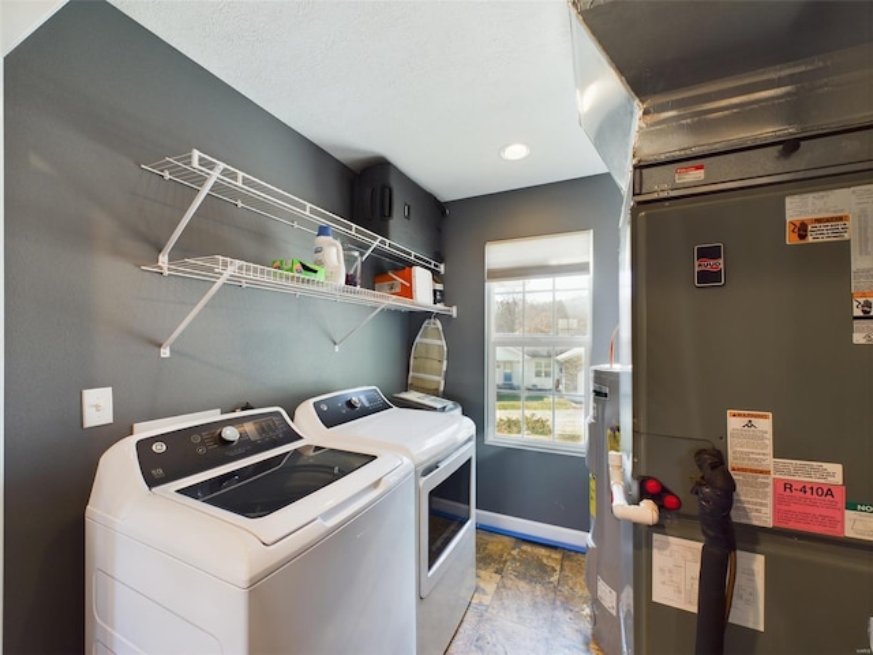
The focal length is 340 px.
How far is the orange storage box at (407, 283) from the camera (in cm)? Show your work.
Edges: (374, 277), (433, 294)
Physical size ≈ 39.6 cm
Size in the image = √((433 - 374)² + (294 - 277)²) = 61 px
Distance = focal length · physical size / size in the image = 340 · 39.6 / 61 = 220.7 cm
